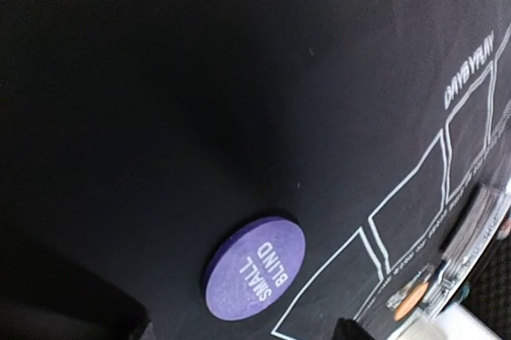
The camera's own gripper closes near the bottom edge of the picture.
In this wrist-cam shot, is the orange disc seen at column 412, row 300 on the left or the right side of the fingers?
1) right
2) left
1)
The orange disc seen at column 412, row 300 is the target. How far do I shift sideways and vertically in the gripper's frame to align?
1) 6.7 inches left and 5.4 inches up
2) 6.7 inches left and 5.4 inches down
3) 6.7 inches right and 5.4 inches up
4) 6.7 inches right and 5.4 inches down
4)
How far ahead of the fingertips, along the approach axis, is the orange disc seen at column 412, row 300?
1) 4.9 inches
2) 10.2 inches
1)
